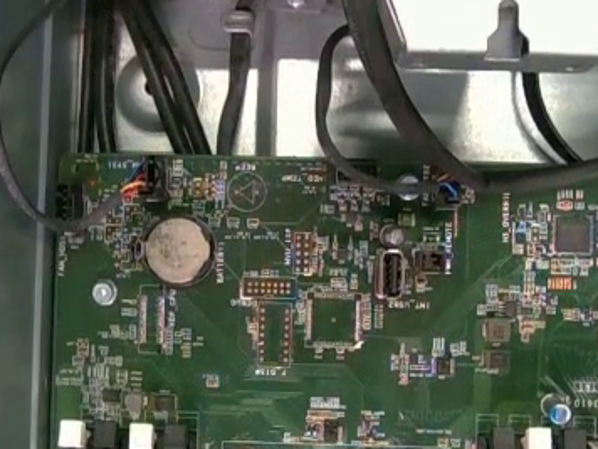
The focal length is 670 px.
1. Given the surface at (x=7, y=42) and the surface at (x=93, y=78), return the one farther from the camera.
Probably the surface at (x=93, y=78).
2. Taking depth into account, what's the distance between the surface at (x=445, y=406) and the surface at (x=259, y=105)? Roughly is fine.
I get 12 cm.
3. Estimate the distance from the camera to the surface at (x=541, y=138). Roughly is fine.
Maybe 22 cm.
4. Quick sanity check: the surface at (x=556, y=263) more than 50 cm out from the camera? Return a boolean.
False
5. Please report the distance between the lens and the surface at (x=445, y=406). Roughly is fine.
Approximately 20 cm.
